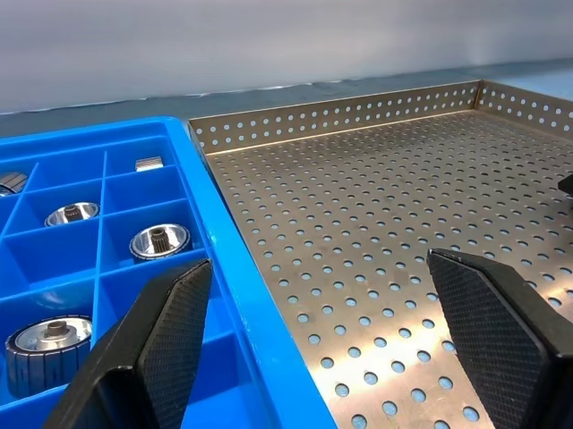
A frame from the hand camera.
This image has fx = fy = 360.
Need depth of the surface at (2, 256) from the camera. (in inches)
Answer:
About 7.1 in.
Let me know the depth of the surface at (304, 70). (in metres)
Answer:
About 0.590 m.
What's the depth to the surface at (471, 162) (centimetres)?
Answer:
About 34.5 cm.
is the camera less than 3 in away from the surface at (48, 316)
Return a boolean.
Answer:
False
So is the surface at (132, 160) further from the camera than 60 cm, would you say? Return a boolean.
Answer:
False
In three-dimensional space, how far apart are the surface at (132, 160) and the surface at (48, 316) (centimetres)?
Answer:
About 15.2 cm.
